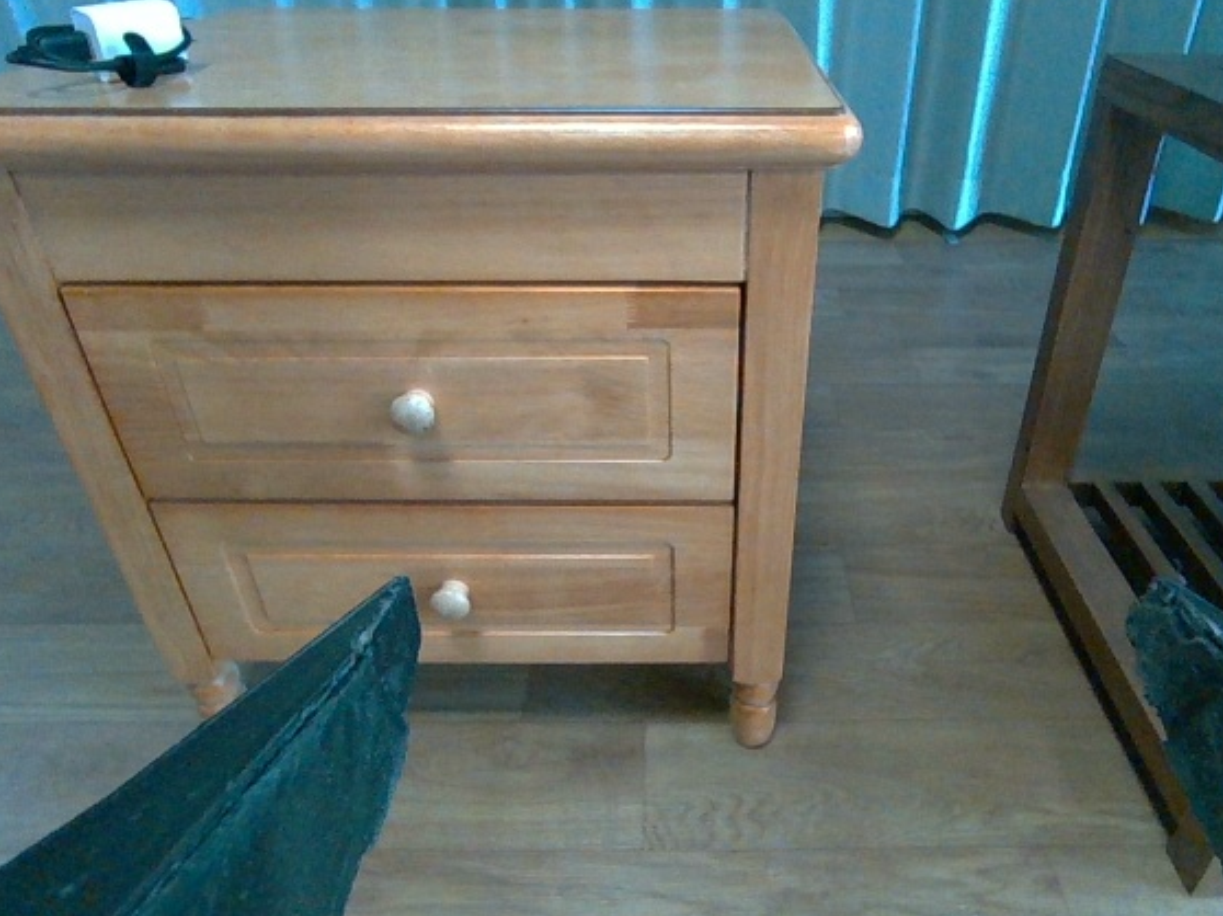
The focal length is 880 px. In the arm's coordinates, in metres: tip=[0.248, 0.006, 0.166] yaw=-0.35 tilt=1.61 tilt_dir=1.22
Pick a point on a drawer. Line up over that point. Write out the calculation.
Drawer: pixel (584, 393)
Going straight down, the gripper lands: below the image
Gap right in the image: about -0.074 m
Gap up in the image: about 0.368 m
Image right, in the arm's axes = (cos(yaw), sin(yaw)) = (cos(-0.35), sin(-0.35)) = (0.939, -0.343)
Image up, in the arm's axes = (-sin(yaw), cos(yaw)) = (0.343, 0.939)
Move = gap right * image right + gap up * image up = -0.074 * (0.939, -0.343) + 0.368 * (0.343, 0.939) = (0.057, 0.371) m
Target = tip + move = (0.248, 0.006) + (0.057, 0.371) = (0.305, 0.377) m
Length of the move = sqrt(0.057^2 + 0.371^2) = 0.375 m
Already lined up (within 0.02 m)? 0.375 >= 0.02, so no
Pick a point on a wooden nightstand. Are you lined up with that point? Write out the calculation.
Wooden nightstand: pixel (421, 294)
Going straight down, the gripper lands: below the image
Gap right in the image: about -0.156 m
Gap up in the image: about 0.363 m
Image right, in the arm's axes = (cos(yaw), sin(yaw)) = (cos(-0.35), sin(-0.35)) = (0.939, -0.343)
Image up, in the arm's axes = (-sin(yaw), cos(yaw)) = (0.343, 0.939)
Move = gap right * image right + gap up * image up = -0.156 * (0.939, -0.343) + 0.363 * (0.343, 0.939) = (-0.022, 0.394) m
Target = tip + move = (0.248, 0.006) + (-0.022, 0.394) = (0.226, 0.400) m
Length of the move = sqrt((-0.022)^2 + 0.394^2) = 0.395 m
Lined up (within 0.02 m)? 0.395 >= 0.02, so no
